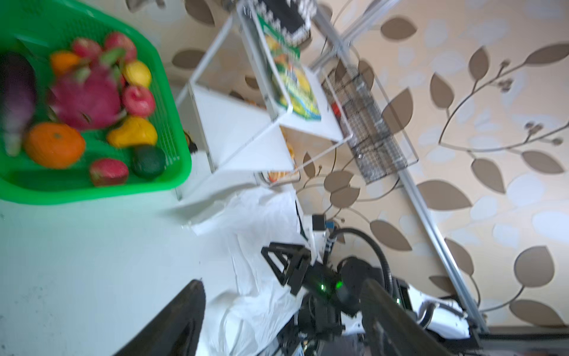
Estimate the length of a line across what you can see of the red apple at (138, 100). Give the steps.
True size ≈ 6.1 cm
Edge pixels: (135, 115), (141, 86)
Size in the image = √((141 − 135)² + (115 − 86)²) = 30 px
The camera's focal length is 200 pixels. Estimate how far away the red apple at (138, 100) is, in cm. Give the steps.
Distance from the camera = focal length × true size ÷ size in the image = 200 × 6.1 ÷ 30 = 40.7 cm
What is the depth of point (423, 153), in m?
0.66
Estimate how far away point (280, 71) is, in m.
0.31
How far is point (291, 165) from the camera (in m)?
0.61
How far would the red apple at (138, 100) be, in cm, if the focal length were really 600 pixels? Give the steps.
Distance from the camera = focal length × true size ÷ size in the image = 600 × 6.1 ÷ 30 = 122.0 cm
